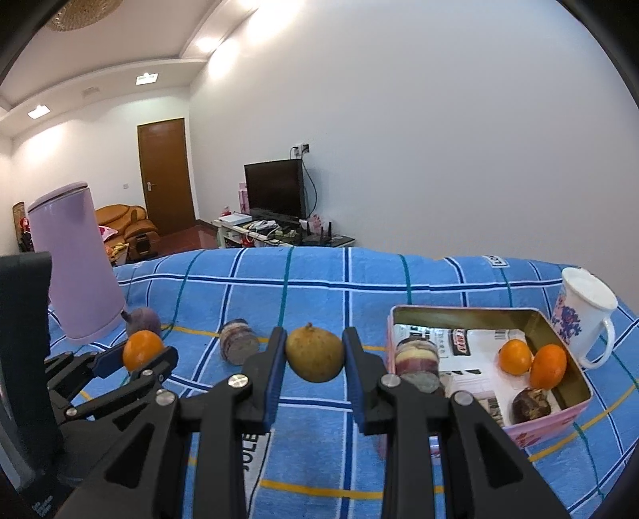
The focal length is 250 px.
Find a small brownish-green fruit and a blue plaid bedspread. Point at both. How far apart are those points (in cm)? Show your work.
Small brownish-green fruit: at (314, 352), depth ~ 9.9 cm
Blue plaid bedspread: at (316, 467), depth ~ 13.2 cm
Difference in the image plane ~ 10.3 cm
Depth difference = 13.2 - 9.9 = 3.3 cm
Distance = sqrt(difference in the image plane**2 + depth difference**2) = sqrt(10.3**2 + 3.3**2) = 10.8 cm
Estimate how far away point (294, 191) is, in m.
1.70
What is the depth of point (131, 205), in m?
3.21
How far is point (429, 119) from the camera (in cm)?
96.3
